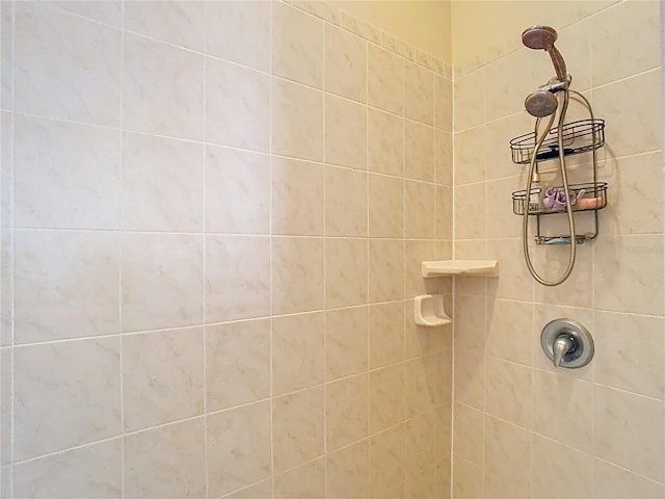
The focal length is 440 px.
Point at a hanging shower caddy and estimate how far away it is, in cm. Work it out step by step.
Pixel: (550, 151)
Opposite edges: (558, 242), (568, 123)
Size in the image = sqrt((568 - 558)**2 + (242 - 123)**2) = 119 px
Actual size ~ 39.4 cm
Depth = focal length * actual size / size in the image = 440 * 39.4 / 119 = 145.7 cm
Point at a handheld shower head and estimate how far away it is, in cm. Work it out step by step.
Pixel: (547, 45)
Opposite edges: (531, 26), (566, 76)
Size in the image = sqrt((566 - 531)**2 + (76 - 26)**2) = 61 px
Actual size ~ 17.9 cm
Depth = focal length * actual size / size in the image = 440 * 17.9 / 61 = 129.1 cm
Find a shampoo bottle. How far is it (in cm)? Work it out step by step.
Pixel: (535, 193)
Opposite edges: (533, 211), (537, 173)
Size in the image = sqrt((537 - 533)**2 + (211 - 173)**2) = 38 px
Actual size ~ 13.1 cm
Depth = focal length * actual size / size in the image = 440 * 13.1 / 38 = 151.7 cm
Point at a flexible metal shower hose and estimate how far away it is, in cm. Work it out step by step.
Pixel: (565, 190)
Opposite edges: (547, 284), (565, 90)
Size in the image = sqrt((565 - 547)**2 + (284 - 90)**2) = 195 px
Actual size ~ 63.2 cm
Depth = focal length * actual size / size in the image = 440 * 63.2 / 195 = 142.6 cm
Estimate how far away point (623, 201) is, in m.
1.347
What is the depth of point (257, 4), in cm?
133.7
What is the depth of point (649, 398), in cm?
130.9
